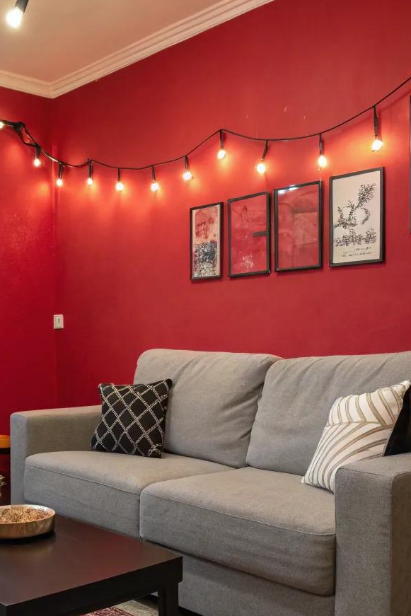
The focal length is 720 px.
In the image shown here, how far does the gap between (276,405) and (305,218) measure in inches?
36.9

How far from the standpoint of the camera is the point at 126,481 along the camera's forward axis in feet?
9.00

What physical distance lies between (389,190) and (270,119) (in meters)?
0.79

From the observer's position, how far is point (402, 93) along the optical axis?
314 centimetres

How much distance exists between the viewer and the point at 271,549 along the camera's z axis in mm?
2136

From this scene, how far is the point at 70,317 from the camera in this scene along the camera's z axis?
476 cm

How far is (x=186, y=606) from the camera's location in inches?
98.0

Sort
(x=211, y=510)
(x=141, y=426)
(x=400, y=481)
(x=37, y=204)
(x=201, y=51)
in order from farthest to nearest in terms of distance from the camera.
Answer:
1. (x=37, y=204)
2. (x=201, y=51)
3. (x=141, y=426)
4. (x=211, y=510)
5. (x=400, y=481)

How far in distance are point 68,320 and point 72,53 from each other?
1.66 metres

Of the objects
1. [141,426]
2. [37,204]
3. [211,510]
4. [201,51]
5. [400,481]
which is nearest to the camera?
[400,481]

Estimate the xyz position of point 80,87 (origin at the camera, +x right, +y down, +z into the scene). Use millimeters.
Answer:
(-826, -1444, 4765)

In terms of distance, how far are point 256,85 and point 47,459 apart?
2.11m

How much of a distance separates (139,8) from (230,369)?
1.97 m

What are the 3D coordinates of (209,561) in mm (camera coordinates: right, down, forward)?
(12, 869, 2410)

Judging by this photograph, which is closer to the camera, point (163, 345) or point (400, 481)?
point (400, 481)

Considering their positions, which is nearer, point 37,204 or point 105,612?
point 105,612

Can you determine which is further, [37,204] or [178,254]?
[37,204]

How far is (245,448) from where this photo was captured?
3.16 m

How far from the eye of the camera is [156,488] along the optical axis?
102 inches

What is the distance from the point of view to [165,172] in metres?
4.18

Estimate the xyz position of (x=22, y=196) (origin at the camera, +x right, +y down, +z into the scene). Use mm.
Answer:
(-1212, -738, 4746)

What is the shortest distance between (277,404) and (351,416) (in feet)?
1.93

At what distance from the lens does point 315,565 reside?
6.64ft
